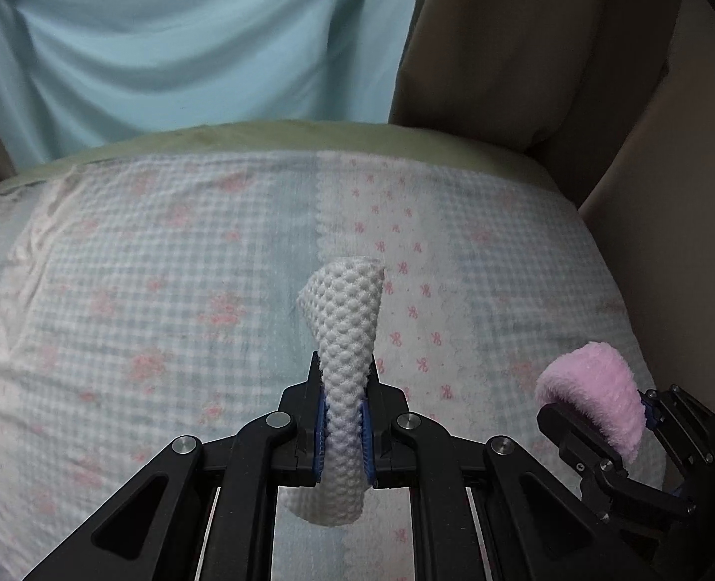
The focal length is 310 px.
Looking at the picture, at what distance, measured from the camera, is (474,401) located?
304 mm

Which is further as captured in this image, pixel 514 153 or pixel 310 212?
pixel 514 153

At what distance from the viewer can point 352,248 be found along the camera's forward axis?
0.374 metres

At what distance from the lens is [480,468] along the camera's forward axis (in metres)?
0.069

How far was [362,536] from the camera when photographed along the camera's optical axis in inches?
8.81

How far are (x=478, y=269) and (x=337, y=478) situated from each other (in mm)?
349

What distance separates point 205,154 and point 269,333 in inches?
12.90

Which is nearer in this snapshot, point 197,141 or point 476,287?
point 476,287

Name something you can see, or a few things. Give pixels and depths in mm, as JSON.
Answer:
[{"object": "bed cover", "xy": [145, 289], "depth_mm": 303}, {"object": "folded white waffle-textured cloth", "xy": [346, 338], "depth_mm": 104}]

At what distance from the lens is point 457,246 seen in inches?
15.83

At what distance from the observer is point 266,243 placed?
1.183ft

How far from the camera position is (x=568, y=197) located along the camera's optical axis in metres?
0.651

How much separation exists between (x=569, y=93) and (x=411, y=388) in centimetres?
65.4

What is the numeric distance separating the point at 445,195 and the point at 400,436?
1.411 ft

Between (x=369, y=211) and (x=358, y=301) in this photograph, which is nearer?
(x=358, y=301)

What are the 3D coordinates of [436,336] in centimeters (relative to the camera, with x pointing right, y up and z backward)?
(8.9, -5.1, -33.6)

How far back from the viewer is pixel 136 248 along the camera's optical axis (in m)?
0.326

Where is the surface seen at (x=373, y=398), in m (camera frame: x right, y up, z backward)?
(0.005, -0.035, -0.094)
